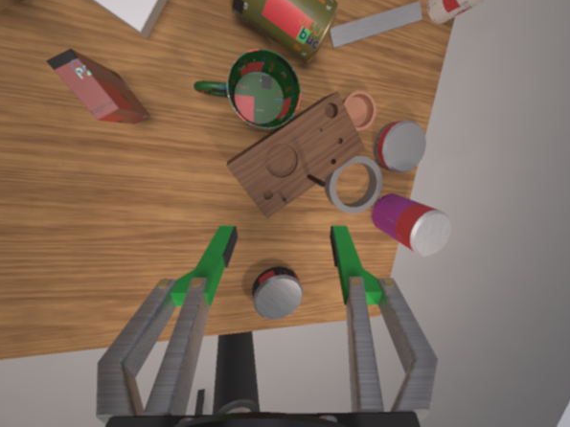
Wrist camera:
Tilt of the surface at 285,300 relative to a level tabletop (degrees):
0
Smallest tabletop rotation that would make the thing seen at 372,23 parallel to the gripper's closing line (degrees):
20
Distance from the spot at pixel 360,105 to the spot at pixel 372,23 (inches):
4.5
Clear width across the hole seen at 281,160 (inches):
1.8
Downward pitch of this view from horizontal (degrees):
68
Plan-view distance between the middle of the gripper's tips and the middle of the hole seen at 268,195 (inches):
0.9
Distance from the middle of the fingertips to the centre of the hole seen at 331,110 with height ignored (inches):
5.4
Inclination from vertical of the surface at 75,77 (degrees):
90
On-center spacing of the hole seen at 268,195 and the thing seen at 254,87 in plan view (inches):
5.1
